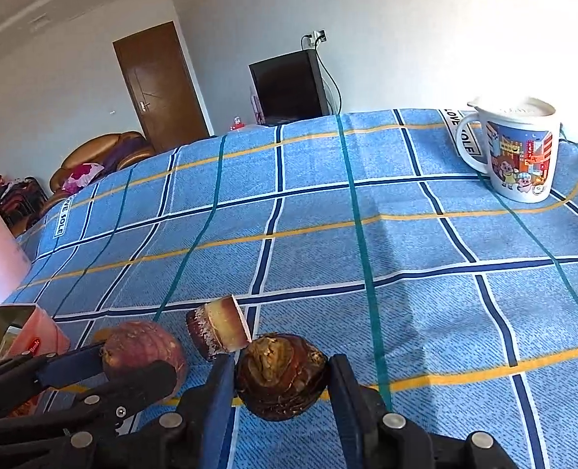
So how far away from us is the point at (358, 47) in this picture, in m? 1.250 meters
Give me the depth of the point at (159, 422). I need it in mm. 66 millimeters
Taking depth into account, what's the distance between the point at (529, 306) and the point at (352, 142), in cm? 26.4 centimeters
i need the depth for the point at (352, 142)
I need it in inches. 13.7 inches
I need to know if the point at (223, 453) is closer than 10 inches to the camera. yes
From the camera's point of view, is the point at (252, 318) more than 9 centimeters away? yes
